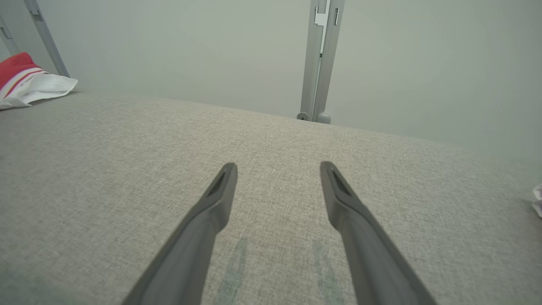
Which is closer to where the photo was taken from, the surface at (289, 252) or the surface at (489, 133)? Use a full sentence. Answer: In the depth comparison of the surface at (289, 252) and the surface at (489, 133), the closer one is the surface at (289, 252).
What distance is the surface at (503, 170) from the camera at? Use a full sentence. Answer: The camera sees the surface at (503, 170) at a depth of 207 mm.
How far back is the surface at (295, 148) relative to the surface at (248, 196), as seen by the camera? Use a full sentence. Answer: The depth of the surface at (295, 148) minus the depth of the surface at (248, 196) comes out to 58 mm.
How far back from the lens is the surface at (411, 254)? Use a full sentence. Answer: From the viewpoint of this photo, the surface at (411, 254) is 127 mm away.
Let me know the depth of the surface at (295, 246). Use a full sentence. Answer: Measured from the camera, the surface at (295, 246) is 128 mm away.
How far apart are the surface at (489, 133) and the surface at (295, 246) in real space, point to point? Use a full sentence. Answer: A string stretched from the surface at (489, 133) to the surface at (295, 246) would measure 606 mm.
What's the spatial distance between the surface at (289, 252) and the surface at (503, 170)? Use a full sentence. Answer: As the crow flies, the surface at (289, 252) to the surface at (503, 170) is 251 mm.
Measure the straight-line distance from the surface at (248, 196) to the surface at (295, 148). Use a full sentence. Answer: Between the surface at (248, 196) and the surface at (295, 148), the distance is 82 mm.
